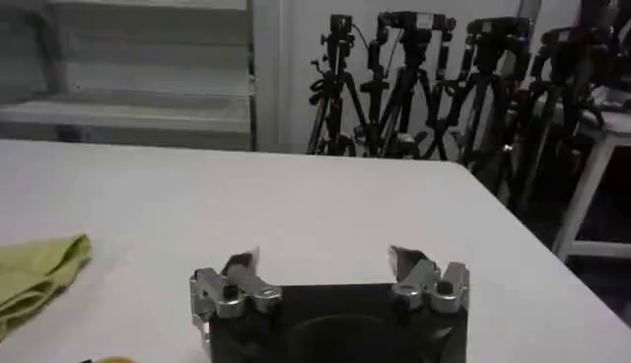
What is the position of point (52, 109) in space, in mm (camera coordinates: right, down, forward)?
(-918, -267, 1111)

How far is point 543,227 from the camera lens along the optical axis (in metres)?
1.36

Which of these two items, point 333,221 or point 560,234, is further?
point 560,234

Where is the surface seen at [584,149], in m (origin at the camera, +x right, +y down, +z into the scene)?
(0.910, -0.131, 1.109)

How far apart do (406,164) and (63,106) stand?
123.3 centimetres

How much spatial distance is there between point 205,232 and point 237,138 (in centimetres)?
109.7

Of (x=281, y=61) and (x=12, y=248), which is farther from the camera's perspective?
(x=281, y=61)

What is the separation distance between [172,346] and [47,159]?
498mm

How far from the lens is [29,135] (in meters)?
1.26

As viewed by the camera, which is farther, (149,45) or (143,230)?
(149,45)

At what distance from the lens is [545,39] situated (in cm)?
119.3

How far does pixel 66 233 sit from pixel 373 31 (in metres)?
1.42

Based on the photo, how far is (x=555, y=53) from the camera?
43.99 inches

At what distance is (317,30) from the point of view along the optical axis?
4.679 ft

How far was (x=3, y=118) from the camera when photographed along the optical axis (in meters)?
1.08

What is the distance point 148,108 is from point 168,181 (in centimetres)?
79.3

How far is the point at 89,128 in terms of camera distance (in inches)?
56.26

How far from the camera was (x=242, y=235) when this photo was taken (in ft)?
1.25

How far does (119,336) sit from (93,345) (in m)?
0.02

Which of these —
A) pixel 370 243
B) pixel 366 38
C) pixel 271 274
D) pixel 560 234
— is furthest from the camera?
pixel 366 38

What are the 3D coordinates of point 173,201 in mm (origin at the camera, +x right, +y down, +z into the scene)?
(-200, 19, 445)

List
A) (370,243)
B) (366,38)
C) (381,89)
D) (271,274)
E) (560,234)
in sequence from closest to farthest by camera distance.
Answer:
1. (271,274)
2. (370,243)
3. (381,89)
4. (560,234)
5. (366,38)

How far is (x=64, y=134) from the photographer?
1408mm
